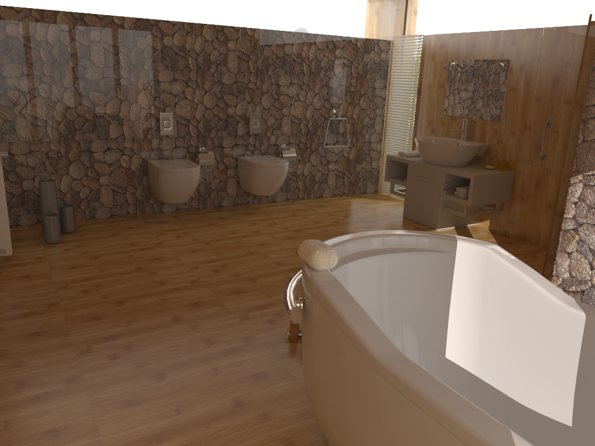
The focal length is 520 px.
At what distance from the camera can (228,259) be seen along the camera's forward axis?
373cm

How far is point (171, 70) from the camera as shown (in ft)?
14.9

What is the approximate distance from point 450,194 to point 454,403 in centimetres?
358

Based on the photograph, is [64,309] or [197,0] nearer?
[64,309]

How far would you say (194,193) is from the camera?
496 cm

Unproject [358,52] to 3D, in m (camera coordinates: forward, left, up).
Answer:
(5.47, -0.65, 1.81)

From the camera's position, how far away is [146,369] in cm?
233

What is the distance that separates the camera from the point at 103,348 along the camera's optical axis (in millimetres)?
2490

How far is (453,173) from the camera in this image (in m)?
4.45

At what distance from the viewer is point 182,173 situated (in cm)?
432

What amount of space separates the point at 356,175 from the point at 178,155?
2085mm

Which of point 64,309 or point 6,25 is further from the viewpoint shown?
point 6,25

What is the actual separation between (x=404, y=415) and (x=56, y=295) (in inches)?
96.0

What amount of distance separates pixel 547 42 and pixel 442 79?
1.82 metres

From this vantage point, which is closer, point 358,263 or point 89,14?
point 358,263

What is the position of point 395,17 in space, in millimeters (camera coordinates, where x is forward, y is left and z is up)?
(5587, -1068, 2227)

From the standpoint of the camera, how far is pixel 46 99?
4.12 metres

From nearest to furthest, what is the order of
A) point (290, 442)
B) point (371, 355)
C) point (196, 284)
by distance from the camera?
point (371, 355), point (290, 442), point (196, 284)

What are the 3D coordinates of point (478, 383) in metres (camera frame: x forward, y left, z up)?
(2.03, -0.71, -0.63)

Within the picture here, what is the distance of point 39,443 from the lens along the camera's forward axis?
1.85 m

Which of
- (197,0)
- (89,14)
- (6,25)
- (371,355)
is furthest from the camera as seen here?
(197,0)

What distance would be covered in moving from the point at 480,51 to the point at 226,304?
3.34 meters

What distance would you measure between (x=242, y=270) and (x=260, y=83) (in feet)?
7.29
